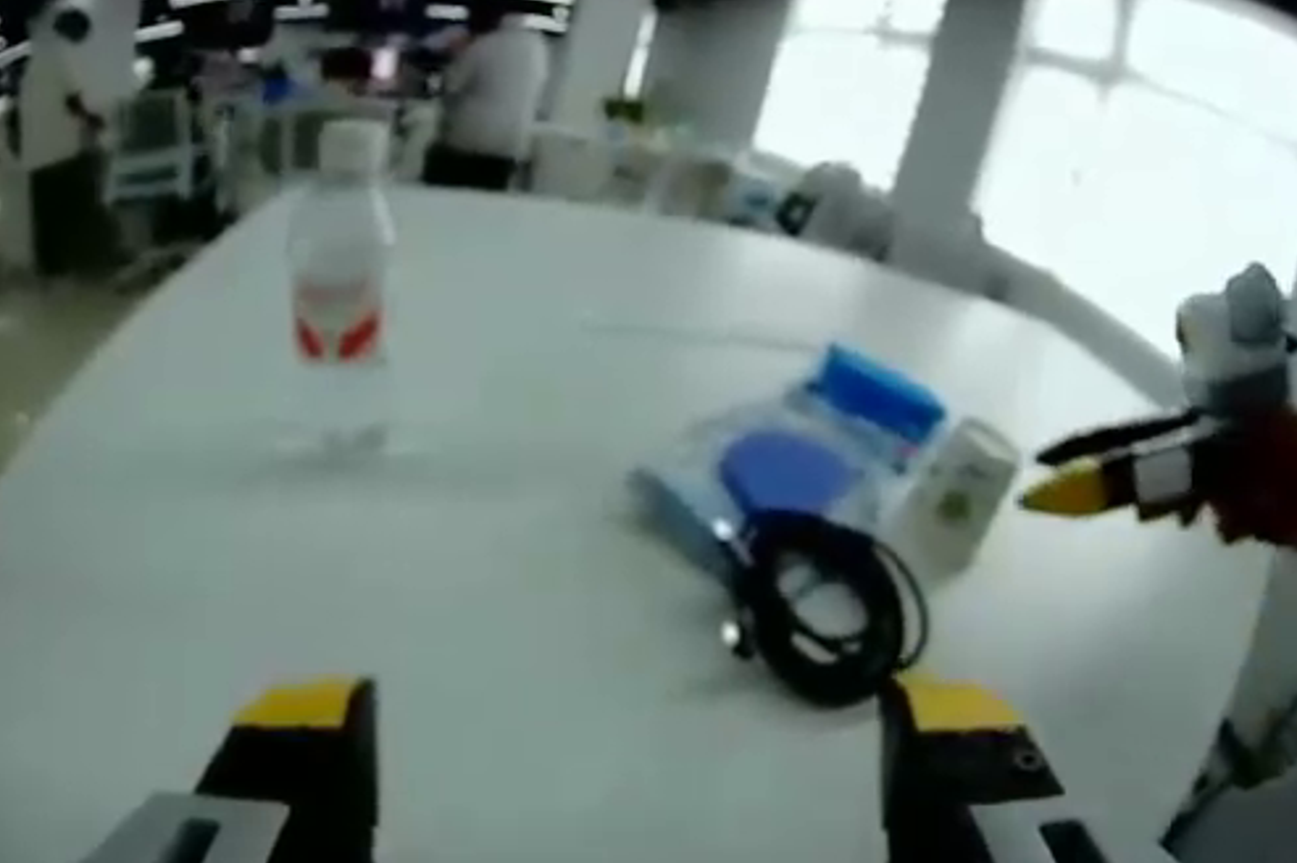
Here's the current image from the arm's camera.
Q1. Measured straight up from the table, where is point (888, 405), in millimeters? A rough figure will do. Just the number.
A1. 24

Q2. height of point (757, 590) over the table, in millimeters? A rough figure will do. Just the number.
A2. 28

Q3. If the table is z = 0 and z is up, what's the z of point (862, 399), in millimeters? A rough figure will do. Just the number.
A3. 17

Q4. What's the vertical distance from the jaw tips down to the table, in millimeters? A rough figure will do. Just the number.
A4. 81

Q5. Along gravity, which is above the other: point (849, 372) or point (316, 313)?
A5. point (316, 313)

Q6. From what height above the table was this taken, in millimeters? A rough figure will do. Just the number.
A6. 192

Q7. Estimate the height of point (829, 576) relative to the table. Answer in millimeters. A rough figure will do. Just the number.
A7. 0

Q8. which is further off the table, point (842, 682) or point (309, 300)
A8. point (309, 300)

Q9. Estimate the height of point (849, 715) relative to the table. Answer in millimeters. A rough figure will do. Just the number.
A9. 0

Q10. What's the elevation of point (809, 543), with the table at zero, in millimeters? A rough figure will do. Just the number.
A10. 16

